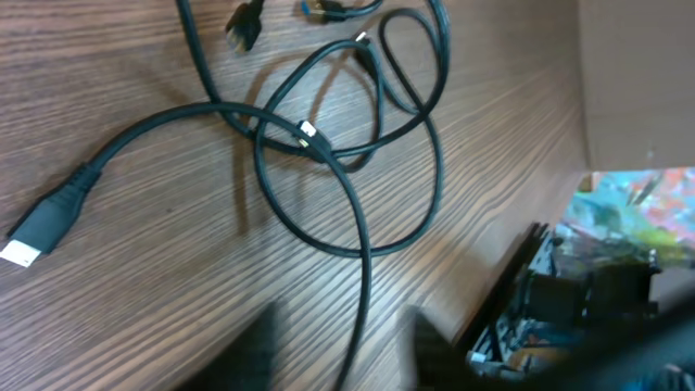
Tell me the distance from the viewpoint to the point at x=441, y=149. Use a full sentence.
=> In camera coordinates, the point at x=441, y=149 has a depth of 36.0 cm.
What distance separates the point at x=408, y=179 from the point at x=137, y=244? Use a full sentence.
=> The real-world distance between the point at x=408, y=179 and the point at x=137, y=244 is approximately 22.2 cm.
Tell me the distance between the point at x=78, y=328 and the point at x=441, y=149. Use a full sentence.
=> The distance separating the point at x=78, y=328 and the point at x=441, y=149 is roughly 31.6 cm.
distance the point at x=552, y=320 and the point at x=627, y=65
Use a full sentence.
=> The straight-line distance between the point at x=552, y=320 and the point at x=627, y=65 is 59.1 cm.
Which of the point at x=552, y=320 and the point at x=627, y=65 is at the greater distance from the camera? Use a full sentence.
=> For the point at x=552, y=320 versus the point at x=627, y=65, the deeper object is the point at x=627, y=65.
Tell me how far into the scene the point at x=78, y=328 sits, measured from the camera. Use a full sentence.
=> Relative to the camera, the point at x=78, y=328 sits at a depth of 15.3 cm.
